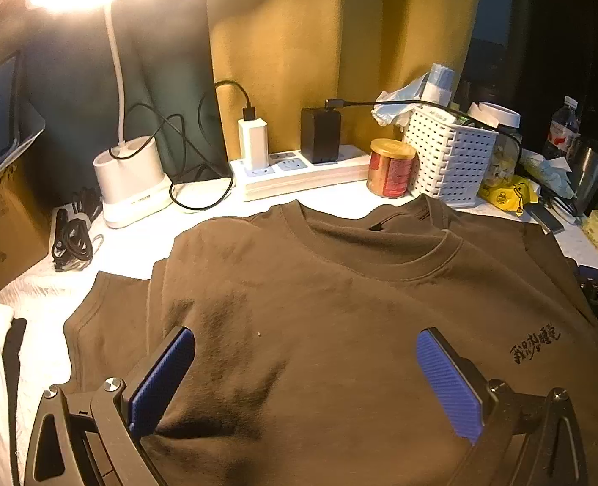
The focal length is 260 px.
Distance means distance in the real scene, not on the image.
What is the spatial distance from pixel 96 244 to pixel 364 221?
304mm

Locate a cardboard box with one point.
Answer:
(1,238)

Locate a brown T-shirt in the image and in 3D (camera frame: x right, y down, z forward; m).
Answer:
(330, 314), at (0.023, 0.051, 0.181)

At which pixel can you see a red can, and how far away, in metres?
(392, 168), 0.283 metres

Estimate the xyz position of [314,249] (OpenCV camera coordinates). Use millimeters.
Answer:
(13, 6, 230)

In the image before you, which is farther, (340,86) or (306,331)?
(340,86)

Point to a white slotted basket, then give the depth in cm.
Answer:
(449, 157), 24.5 cm

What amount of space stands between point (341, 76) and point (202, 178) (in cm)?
23.1

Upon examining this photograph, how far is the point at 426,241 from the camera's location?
21.7 centimetres

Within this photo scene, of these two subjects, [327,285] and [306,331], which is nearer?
[306,331]

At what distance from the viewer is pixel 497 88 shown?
17.86 inches

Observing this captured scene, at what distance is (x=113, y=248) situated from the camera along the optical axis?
231 mm

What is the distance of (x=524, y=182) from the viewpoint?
0.28 meters

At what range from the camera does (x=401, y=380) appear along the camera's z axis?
142 mm

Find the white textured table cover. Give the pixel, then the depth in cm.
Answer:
[132, 251], 23.0 cm

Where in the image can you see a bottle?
[565, 128]

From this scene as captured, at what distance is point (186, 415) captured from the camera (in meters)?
0.11

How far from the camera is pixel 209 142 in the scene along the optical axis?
0.32m

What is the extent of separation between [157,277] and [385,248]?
0.639 ft

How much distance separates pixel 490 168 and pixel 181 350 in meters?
0.39

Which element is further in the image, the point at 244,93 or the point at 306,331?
the point at 244,93

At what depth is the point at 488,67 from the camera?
43.6cm

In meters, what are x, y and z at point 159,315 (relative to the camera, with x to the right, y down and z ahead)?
(-0.098, 0.049, 0.157)
